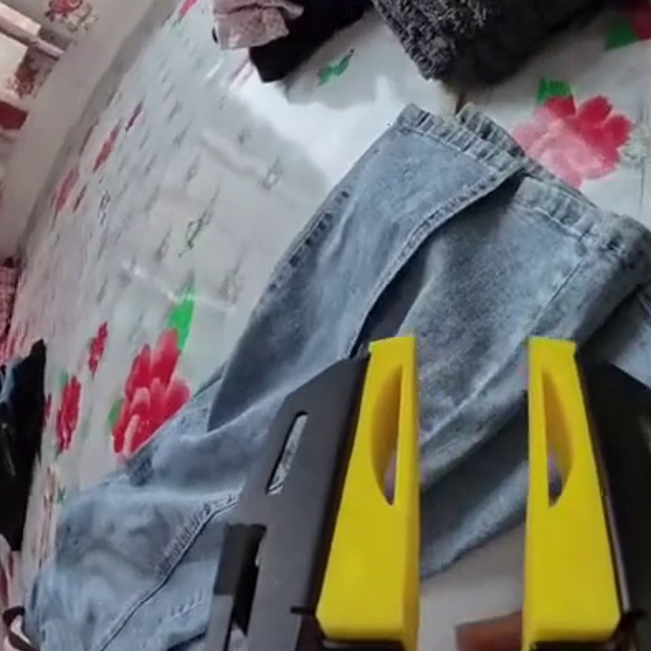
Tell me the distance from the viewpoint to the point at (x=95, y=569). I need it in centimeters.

48.3

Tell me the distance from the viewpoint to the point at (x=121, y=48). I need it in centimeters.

161.1

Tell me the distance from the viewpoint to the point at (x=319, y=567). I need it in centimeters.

6.8

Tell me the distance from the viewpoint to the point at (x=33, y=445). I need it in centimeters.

91.0

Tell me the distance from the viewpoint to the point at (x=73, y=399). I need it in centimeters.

76.0

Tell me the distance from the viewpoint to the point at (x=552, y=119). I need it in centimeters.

24.9

